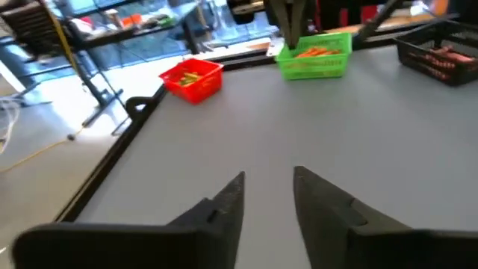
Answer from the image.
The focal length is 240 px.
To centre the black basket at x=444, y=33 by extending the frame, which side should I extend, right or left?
Right

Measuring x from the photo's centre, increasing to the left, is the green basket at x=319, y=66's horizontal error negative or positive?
Negative

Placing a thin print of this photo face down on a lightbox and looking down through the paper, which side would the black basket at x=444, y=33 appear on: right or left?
Left

